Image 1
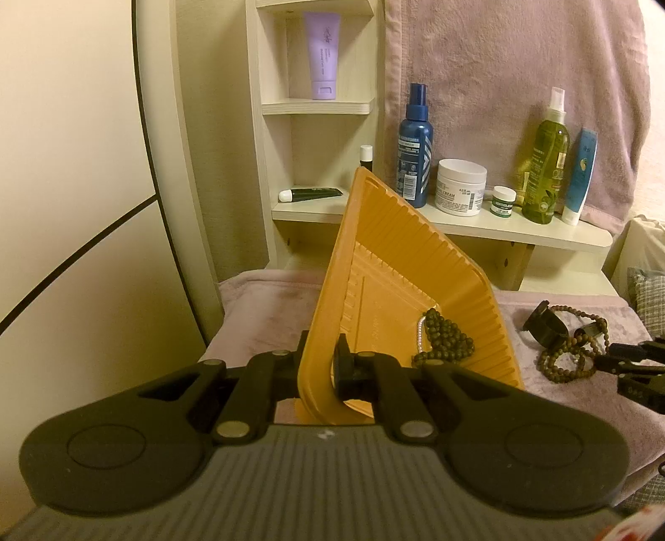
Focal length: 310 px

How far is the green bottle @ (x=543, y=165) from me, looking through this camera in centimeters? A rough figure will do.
31 cm
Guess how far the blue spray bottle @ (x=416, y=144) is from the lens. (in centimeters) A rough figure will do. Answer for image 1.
33 cm
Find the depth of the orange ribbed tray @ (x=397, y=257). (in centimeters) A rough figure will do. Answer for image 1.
35 cm
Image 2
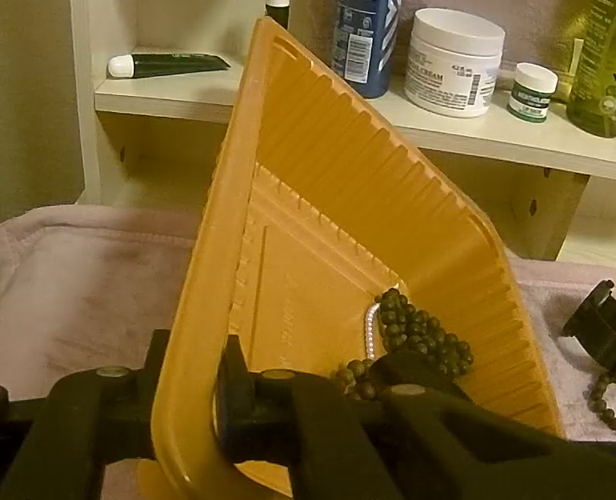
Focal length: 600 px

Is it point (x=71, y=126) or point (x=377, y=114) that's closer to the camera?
point (x=377, y=114)
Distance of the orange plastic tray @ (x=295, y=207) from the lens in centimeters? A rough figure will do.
34 cm
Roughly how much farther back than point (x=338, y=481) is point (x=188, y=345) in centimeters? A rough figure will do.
5 cm
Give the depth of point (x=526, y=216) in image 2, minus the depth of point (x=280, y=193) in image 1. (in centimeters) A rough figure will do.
6 cm
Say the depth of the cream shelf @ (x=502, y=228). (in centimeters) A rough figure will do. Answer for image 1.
34 cm
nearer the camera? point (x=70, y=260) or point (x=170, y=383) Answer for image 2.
point (x=170, y=383)
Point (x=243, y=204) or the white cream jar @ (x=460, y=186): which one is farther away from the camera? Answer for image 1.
point (x=243, y=204)
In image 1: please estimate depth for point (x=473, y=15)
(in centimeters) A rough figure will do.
25 cm
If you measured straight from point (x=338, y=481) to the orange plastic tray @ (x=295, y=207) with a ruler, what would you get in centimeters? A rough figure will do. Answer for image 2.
28 cm
